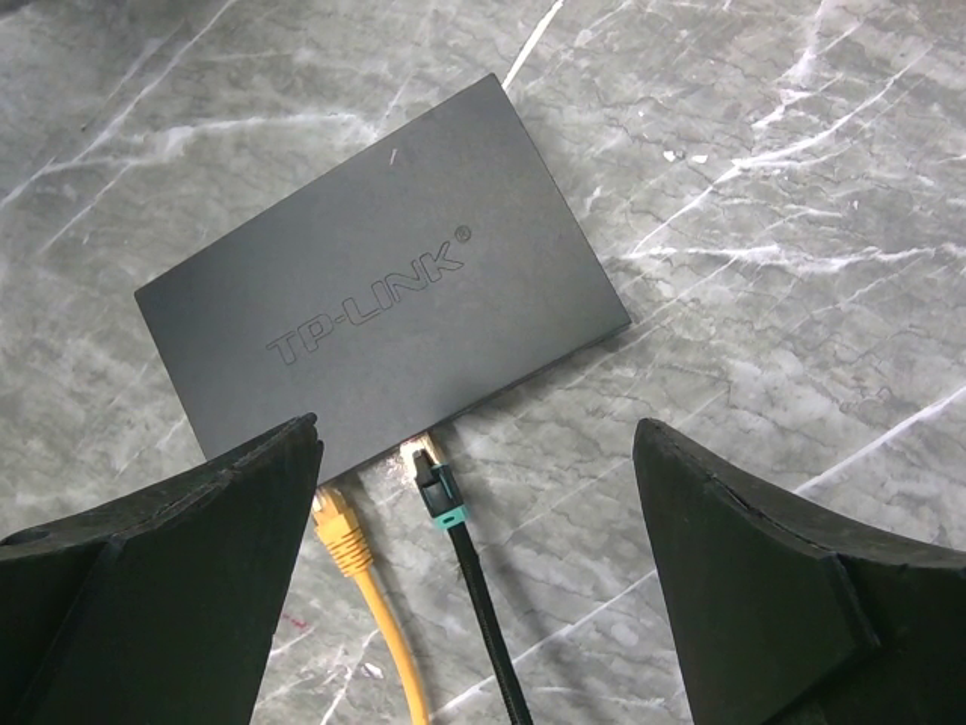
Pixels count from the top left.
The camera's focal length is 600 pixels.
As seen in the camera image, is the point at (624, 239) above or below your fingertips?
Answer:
above
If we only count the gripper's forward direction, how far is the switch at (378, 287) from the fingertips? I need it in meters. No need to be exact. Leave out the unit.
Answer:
0.07
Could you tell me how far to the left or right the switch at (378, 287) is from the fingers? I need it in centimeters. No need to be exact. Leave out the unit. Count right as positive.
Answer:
-4
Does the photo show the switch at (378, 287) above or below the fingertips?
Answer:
above
